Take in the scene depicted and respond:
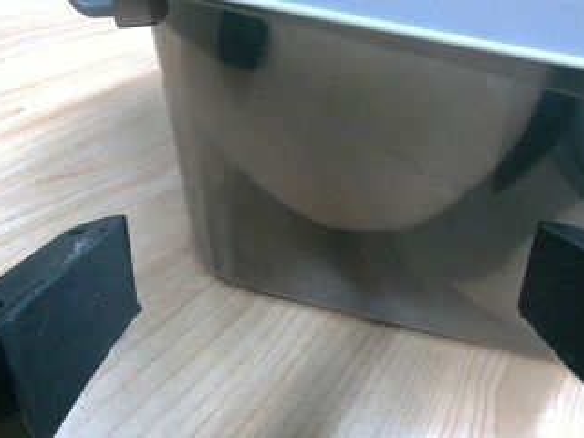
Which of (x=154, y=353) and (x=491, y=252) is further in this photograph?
(x=154, y=353)

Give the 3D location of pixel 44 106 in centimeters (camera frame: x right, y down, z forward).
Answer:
(-14.2, -6.4, 22.5)

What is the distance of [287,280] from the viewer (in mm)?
161

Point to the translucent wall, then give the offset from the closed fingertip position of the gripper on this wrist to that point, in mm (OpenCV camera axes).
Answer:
[378, 183], offset (17, -13, 10)

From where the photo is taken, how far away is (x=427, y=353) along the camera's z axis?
16.6 cm

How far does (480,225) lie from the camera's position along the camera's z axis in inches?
4.30

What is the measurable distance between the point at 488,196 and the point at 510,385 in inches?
4.18

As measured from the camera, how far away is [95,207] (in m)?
0.19

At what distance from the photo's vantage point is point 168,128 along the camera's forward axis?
231 millimetres

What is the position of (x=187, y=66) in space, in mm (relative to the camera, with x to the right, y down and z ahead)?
(-24, -35, 91)

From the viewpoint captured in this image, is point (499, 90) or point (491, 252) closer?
point (499, 90)

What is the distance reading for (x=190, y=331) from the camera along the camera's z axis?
156 mm

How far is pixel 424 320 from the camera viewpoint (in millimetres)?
164

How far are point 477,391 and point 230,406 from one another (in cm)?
9.8

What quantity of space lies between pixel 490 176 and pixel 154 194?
0.15m

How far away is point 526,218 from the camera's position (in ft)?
0.33

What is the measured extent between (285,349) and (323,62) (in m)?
0.11

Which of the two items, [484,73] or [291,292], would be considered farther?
[291,292]
